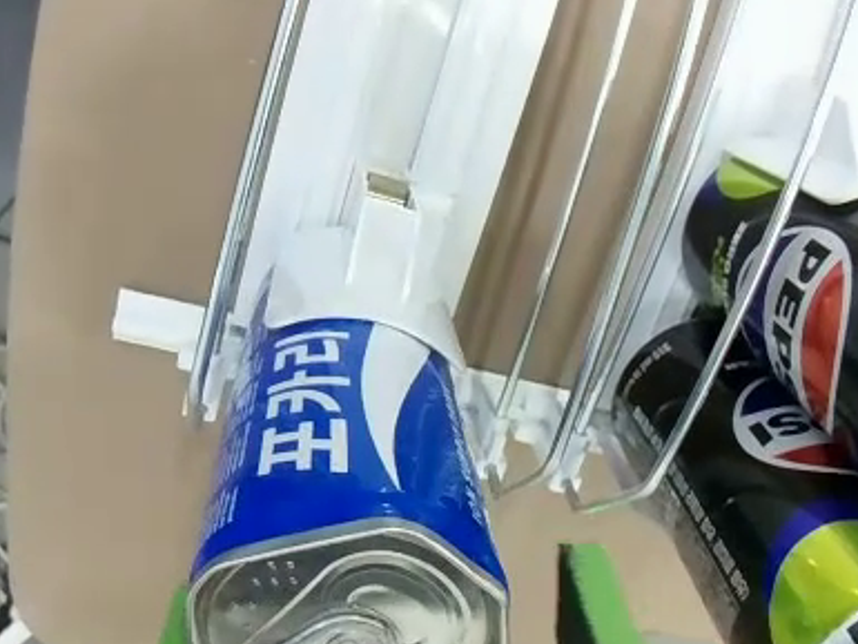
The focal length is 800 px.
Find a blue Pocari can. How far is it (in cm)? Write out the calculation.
Position in the image: (348, 596)
Edge pixels: (203, 531), (489, 531)
Size in pixels = 489 - 203 = 286 px
True size ≈ 4.4 cm
Depth = focal length · true size / size in pixels = 800 · 4.4 / 286 = 12.3 cm
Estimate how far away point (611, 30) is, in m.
0.210
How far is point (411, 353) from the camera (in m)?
0.161
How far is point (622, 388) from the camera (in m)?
0.247
